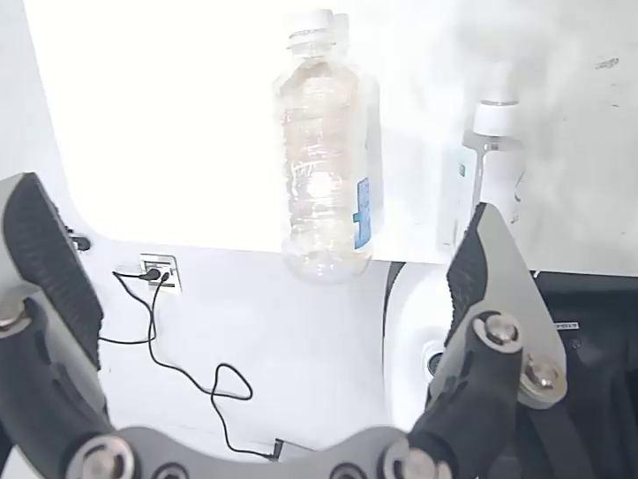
Guess the length of the bottle at (321, 110).
1. 17.6 centimeters 2. 69.5 centimeters 3. 44.0 centimeters 4. 27.9 centimeters

1

What's the z-distance of the bottle at (321, 110) from the camera?
1. 29.9 centimeters 2. 65.1 centimeters

1

